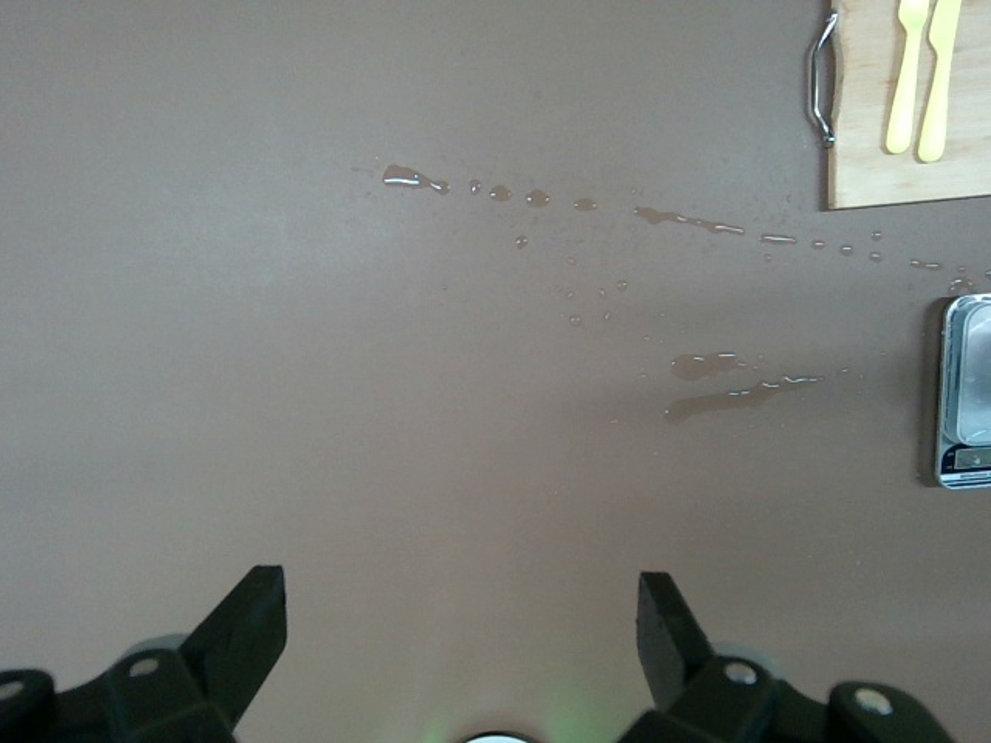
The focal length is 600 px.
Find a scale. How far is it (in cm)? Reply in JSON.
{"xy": [965, 359], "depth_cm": 58.0}
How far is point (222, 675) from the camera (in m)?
0.120
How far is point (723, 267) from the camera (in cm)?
59.8
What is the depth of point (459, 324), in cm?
60.9
